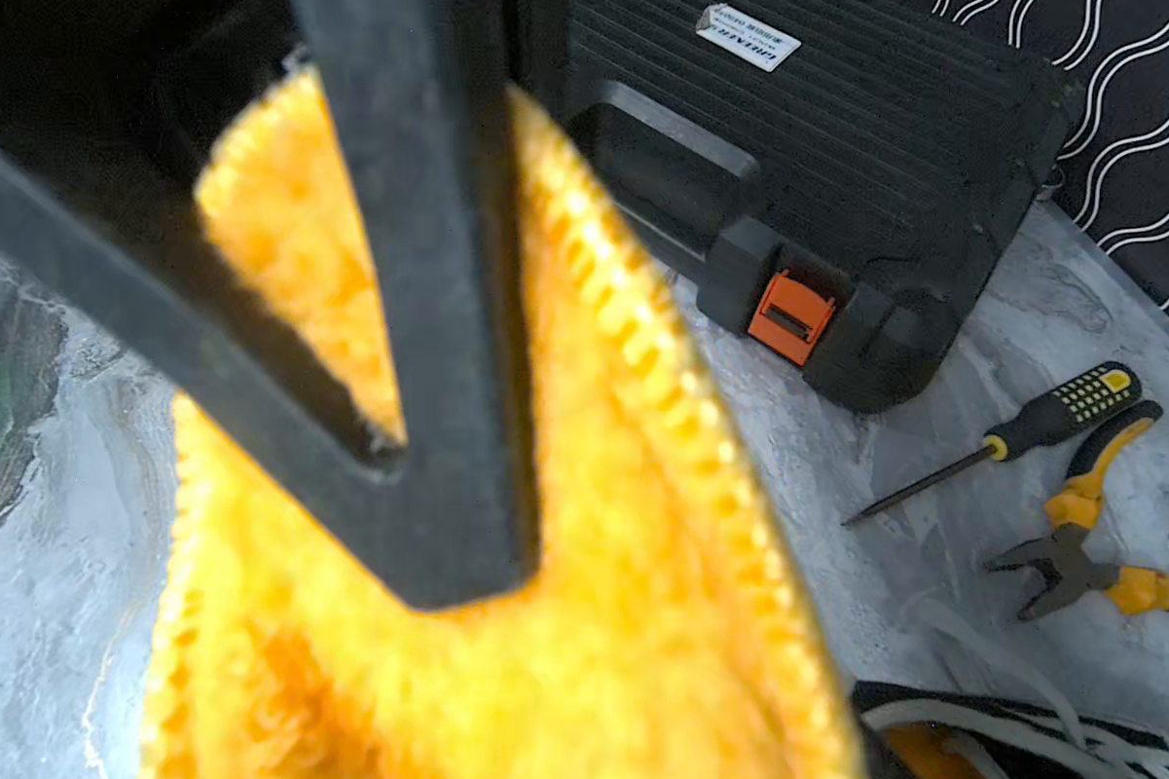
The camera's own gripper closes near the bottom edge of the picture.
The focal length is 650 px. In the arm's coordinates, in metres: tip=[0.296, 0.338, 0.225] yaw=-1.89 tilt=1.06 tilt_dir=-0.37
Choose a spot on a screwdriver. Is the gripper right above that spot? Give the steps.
Screwdriver: at (1005, 438)
Spot straight below the gripper: (569, 752)
Error right in the picture ≈ 0.258 m
Error up in the picture ≈ 0.168 m
Picture right, in the arm's axes = (cos(yaw), sin(yaw)) = (cos(-1.89), sin(-1.89)) = (-0.314, -0.949)
Picture up, in the arm's axes = (-sin(yaw), cos(yaw)) = (0.949, -0.314)
Move = error right * picture right + error up * picture up = 0.258 * (-0.314, -0.949) + 0.168 * (0.949, -0.314) = (0.078, -0.298) m
Goal = tip + move = (0.296, 0.338) + (0.078, -0.298) = (0.374, 0.040) m
Distance to move = sqrt(0.078^2 + (-0.298)^2) = 0.308 m
Lined up (within 0.02 m)? 0.308 >= 0.02, so no
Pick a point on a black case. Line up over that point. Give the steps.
Black case: at (801, 151)
Spot straight below the gripper: (569, 752)
Error right in the picture ≈ 0.147 m
Error up in the picture ≈ 0.309 m
Picture right, in the arm's axes = (cos(yaw), sin(yaw)) = (cos(-1.89), sin(-1.89)) = (-0.314, -0.949)
Picture up, in the arm's axes = (-sin(yaw), cos(yaw)) = (0.949, -0.314)
Move = error right * picture right + error up * picture up = 0.147 * (-0.314, -0.949) + 0.309 * (0.949, -0.314) = (0.247, -0.237) m
Goal = tip + move = (0.296, 0.338) + (0.247, -0.237) = (0.543, 0.101) m
Distance to move = sqrt(0.247^2 + (-0.237)^2) = 0.342 m
Lined up before the move (within 0.02 m)? 0.342 >= 0.02, so no
